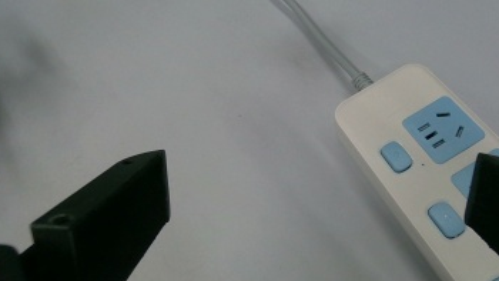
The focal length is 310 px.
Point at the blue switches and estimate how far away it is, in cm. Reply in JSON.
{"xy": [395, 157], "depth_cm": 17.8}
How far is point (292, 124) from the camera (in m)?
0.234
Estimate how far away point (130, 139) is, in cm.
26.3
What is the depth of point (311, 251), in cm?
19.4
